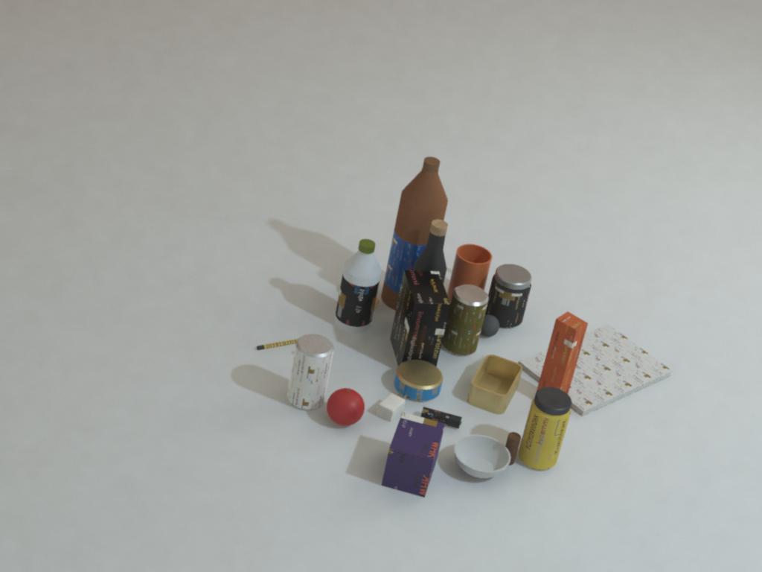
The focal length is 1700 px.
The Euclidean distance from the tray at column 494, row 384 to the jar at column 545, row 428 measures 0.25 m.
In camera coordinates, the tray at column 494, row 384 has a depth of 3.09 m.
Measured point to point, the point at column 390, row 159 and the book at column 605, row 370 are 0.81 m apart.
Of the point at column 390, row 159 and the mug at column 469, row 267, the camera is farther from the point at column 390, row 159.
